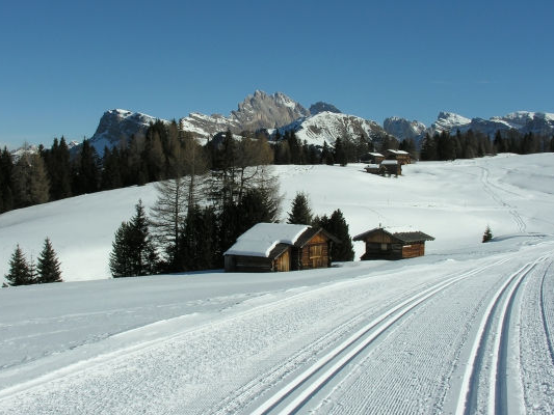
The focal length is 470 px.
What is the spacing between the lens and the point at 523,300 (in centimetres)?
1365

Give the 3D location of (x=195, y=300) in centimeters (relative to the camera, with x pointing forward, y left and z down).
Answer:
(1522, 265, 304)

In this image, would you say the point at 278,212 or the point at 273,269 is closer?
the point at 273,269

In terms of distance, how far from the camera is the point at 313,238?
115 ft

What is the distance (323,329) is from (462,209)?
213 feet

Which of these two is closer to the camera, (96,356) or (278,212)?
(96,356)

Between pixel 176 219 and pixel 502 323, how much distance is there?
31726 mm

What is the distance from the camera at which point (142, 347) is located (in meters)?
9.05

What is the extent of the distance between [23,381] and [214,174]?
38.4 meters

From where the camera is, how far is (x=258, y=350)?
8.85 meters

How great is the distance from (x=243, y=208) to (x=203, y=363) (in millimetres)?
31986

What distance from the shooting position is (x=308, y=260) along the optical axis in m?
35.1

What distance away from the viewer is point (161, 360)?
8.33 metres

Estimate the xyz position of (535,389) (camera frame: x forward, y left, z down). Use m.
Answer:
(6.61, -3.62, 2.55)

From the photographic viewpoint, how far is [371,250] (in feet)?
141

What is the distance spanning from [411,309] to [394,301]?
1.23 meters

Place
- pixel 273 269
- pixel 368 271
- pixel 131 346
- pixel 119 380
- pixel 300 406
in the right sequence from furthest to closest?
1. pixel 273 269
2. pixel 368 271
3. pixel 131 346
4. pixel 119 380
5. pixel 300 406

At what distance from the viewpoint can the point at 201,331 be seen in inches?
407

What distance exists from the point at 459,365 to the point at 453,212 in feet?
205

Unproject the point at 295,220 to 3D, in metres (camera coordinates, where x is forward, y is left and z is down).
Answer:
(43.85, -1.74, 1.22)

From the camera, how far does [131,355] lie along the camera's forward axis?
8.58m

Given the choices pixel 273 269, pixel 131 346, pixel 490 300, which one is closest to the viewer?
pixel 131 346
